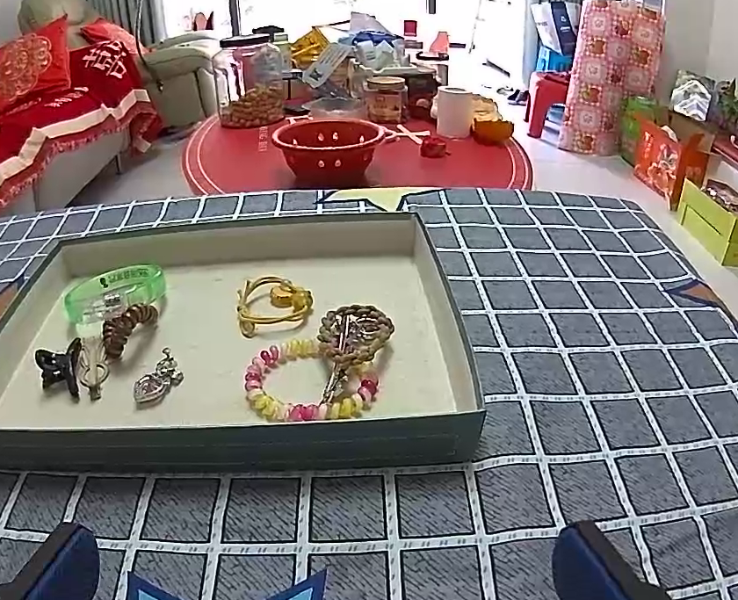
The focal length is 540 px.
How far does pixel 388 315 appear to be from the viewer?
1.152ft

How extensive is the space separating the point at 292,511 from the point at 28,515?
0.136 m

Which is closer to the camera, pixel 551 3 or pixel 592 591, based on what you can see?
pixel 592 591

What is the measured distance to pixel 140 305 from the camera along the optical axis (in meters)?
0.325

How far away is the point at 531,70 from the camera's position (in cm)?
310.8

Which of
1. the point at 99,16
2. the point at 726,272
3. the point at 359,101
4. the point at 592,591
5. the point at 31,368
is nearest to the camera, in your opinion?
the point at 592,591

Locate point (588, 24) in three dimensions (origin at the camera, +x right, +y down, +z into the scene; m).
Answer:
(1.045, -1.330, 2.177)

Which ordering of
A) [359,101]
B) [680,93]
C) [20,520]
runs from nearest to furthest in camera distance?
[20,520]
[359,101]
[680,93]

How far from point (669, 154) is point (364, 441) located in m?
2.213

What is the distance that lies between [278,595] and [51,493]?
13.2cm

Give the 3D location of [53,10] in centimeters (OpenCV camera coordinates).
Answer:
(-147.5, -148.5, 204.2)

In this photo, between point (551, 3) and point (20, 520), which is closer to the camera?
point (20, 520)

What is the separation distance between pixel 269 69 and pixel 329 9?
3446 mm

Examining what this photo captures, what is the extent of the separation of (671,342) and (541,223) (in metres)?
0.179

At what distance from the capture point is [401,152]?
39.20 inches

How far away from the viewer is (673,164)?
191.5 centimetres

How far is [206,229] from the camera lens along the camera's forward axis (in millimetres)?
397

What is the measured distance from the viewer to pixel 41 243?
1.545 feet

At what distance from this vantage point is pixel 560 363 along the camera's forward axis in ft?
1.039

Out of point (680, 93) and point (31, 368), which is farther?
point (680, 93)

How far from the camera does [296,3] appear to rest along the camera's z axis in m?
4.143

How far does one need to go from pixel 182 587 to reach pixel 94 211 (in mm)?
445

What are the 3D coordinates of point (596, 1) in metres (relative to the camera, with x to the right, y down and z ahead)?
(1.089, -1.447, 2.129)
